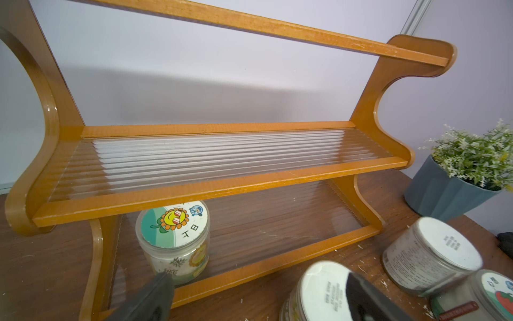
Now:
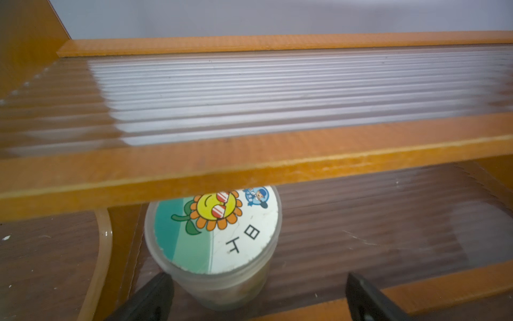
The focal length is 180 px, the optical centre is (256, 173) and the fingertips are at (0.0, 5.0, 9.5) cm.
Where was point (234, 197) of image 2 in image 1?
[184, 213]
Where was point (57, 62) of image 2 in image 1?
[81, 141]
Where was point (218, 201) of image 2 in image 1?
[175, 215]
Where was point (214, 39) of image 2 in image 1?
[173, 126]
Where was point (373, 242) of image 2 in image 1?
[275, 234]
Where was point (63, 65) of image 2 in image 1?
[85, 143]
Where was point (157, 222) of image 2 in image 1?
[143, 229]
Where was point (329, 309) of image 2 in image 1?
[242, 270]
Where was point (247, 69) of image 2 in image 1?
[191, 146]
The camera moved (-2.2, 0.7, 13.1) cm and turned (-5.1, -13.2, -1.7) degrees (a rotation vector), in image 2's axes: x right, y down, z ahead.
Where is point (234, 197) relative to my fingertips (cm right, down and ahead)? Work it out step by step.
Match in image 1: (184, 213)
Lens distortion: small
Corrected for the turn = (184, 213) rotated by (5.1, 13.2, 1.7) degrees = (229, 193)
Disparity in x = 229 - 234 = -5 px, too small to triangulate
Depth ~ 11.6 cm
Right of the camera = (x - centre x) * depth / focal length = (234 - 256) * 11.6 / 180 = -1.4 cm
Down from the camera = (y - centre y) * depth / focal length = (197 - 173) * 11.6 / 180 = 1.5 cm
From the fingertips = (right, down, depth) - fingertips = (-1.4, 1.5, 11.6) - (0.0, 5.0, 9.5) = (-1.4, -3.5, 2.1) cm
Would closing now pinch that exact spot? no
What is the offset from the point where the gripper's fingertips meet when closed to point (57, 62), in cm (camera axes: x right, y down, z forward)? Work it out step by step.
Match in image 1: (81, 141)
Lens distortion: small
Corrected for the turn = (81, 141) rotated by (5.1, 13.2, 1.7) degrees = (147, 127)
Disparity in x = 147 - 57 = 90 px
Pixels from centre = 147 - 256 = -109 px
Depth = (focal length * move right - pixels from centre * move ahead) / disparity = (180 * (-2.2) - (-109) * 13.1) / 90 = (-396 - (-1427.9)) / 90 = 1031.9 / 90 = 11.5 cm
Right of the camera ~ -12.7 cm
Down from the camera ~ -6.8 cm
From the fingertips = (right, down, depth) - fingertips = (-12.7, -6.8, 11.5) - (0.0, 5.0, 9.5) = (-12.7, -11.8, 2.0) cm
Would closing now pinch that exact spot? no
